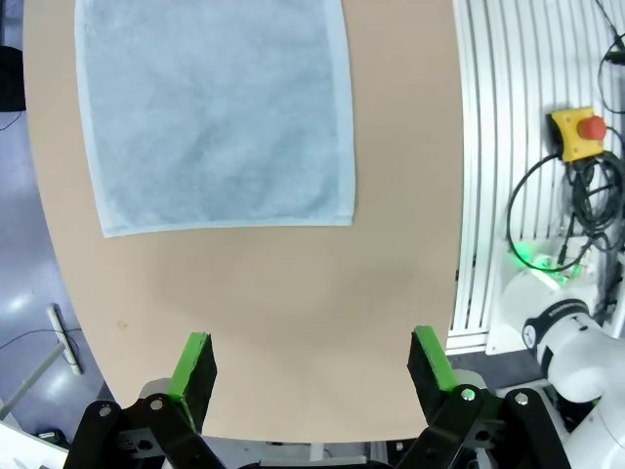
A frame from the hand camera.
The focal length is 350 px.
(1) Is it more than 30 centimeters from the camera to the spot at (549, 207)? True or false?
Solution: true
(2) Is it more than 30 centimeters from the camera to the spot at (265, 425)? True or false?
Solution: true
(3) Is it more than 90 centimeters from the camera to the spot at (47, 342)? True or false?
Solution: true
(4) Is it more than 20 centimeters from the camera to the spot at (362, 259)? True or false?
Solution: true
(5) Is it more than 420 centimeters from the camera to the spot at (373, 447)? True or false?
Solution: false
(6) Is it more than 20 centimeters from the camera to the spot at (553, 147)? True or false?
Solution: true
